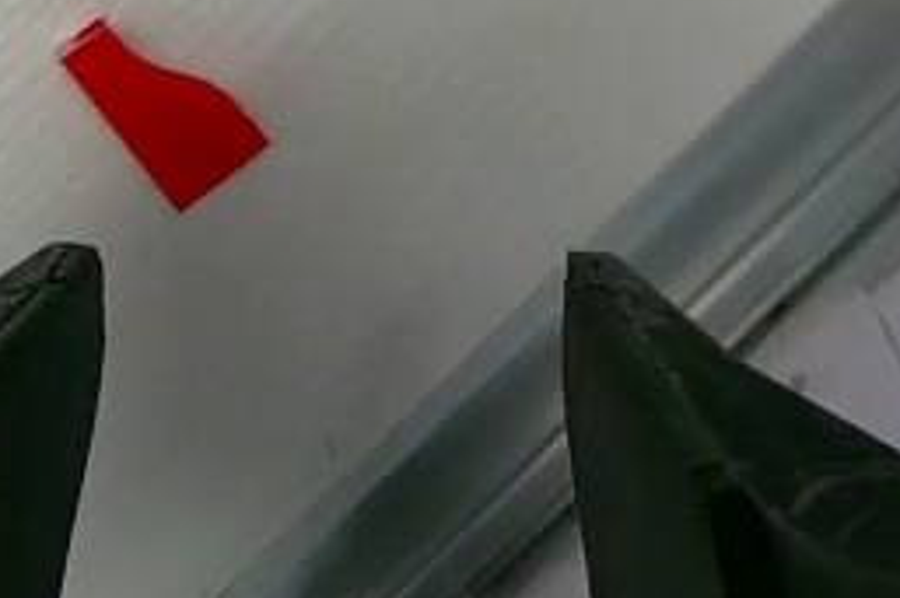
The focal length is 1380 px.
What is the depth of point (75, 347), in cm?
13.8
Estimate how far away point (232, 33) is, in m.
0.24
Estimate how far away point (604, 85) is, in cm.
25.5
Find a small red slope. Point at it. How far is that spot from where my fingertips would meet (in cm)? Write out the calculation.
Where the fingertips would meet: at (327, 279), depth: about 14.9 cm
Small red slope: at (159, 120), depth: about 22.1 cm
Ahead = object depth - fingertip depth = 22.1 - 14.9 = 7.2 cm
Right of the fingertips: about -2.9 cm
Down from the fingertips: about -1.7 cm
Distance = sqrt(ahead^2 + right^2 + down^2) = sqrt(7.2^2 + (-2.9)^2 + (-1.7)^2) = 7.9 cm
